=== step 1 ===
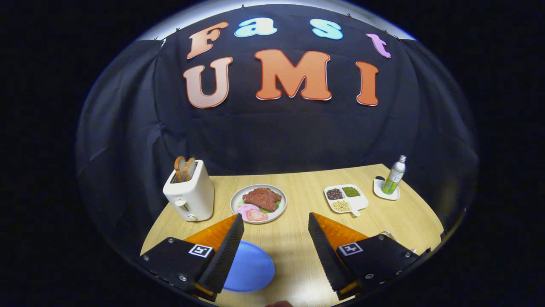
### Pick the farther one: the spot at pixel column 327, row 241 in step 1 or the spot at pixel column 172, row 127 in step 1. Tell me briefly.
It's the spot at pixel column 172, row 127 in step 1.

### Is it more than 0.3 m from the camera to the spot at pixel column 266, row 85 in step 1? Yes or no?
yes

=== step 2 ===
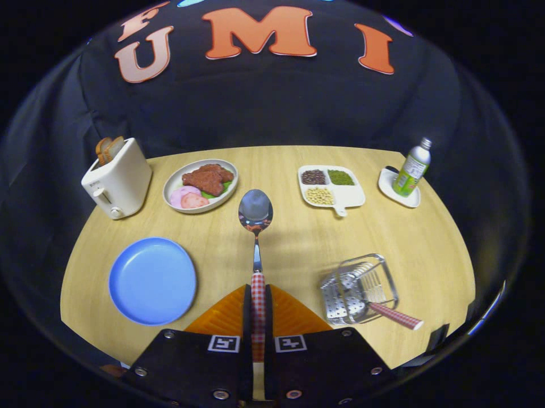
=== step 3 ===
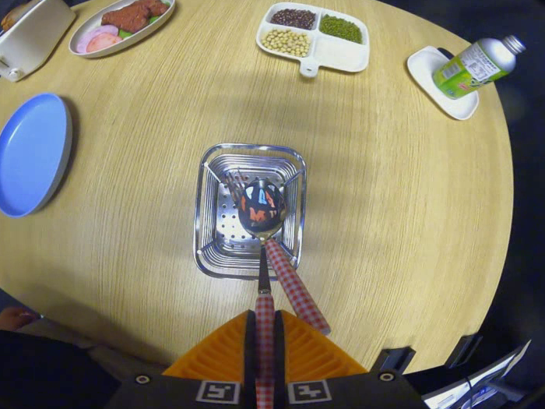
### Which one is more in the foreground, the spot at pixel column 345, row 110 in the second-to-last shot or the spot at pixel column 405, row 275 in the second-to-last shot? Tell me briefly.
The spot at pixel column 405, row 275 in the second-to-last shot sits closer.

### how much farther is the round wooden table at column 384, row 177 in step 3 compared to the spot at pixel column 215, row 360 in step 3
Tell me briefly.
Roughly 0.194 m.

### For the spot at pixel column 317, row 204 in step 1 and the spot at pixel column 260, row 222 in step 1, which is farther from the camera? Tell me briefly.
the spot at pixel column 317, row 204 in step 1

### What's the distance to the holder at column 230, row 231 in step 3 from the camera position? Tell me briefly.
That's 0.260 m.

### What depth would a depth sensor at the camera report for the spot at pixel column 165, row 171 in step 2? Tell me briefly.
Somewhere near 0.519 m.

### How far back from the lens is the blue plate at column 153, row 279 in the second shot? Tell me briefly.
It's 0.256 m away.

